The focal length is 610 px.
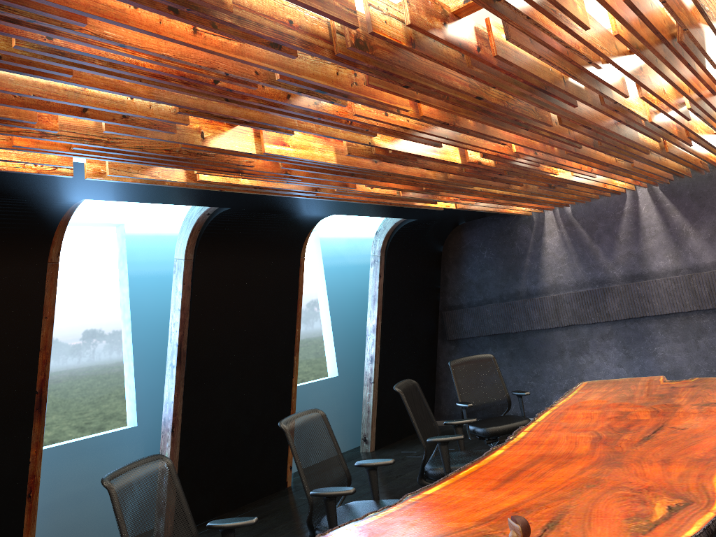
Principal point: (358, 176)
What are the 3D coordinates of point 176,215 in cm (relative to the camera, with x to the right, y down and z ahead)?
(-228, 49, 771)

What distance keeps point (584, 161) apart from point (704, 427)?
2.67 m

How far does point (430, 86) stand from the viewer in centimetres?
325

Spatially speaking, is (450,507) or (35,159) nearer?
(450,507)

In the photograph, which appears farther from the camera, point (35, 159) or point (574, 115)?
point (574, 115)

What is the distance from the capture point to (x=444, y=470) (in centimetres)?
474

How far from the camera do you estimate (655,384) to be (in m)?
5.62

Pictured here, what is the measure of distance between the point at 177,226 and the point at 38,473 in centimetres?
319

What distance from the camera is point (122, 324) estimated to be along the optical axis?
6.97 m

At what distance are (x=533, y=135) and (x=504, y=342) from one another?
5461 millimetres

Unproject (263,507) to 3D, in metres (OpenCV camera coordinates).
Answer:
(-1.02, 3.56, 6.60)

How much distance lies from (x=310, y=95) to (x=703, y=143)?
455 centimetres

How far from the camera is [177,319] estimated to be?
6.21 meters

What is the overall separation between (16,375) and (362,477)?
409 cm

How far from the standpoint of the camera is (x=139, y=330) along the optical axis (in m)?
6.93

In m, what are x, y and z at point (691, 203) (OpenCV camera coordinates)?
(4.24, 0.34, 7.81)

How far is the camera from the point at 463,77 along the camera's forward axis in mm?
3435

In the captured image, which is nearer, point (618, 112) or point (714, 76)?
point (714, 76)

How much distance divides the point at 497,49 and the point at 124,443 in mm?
5812

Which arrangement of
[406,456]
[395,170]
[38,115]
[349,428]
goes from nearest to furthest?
[38,115]
[395,170]
[406,456]
[349,428]

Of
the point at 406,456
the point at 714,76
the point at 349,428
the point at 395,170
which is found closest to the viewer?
the point at 714,76

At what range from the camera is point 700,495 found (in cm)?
268

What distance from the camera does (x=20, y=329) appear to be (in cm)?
498
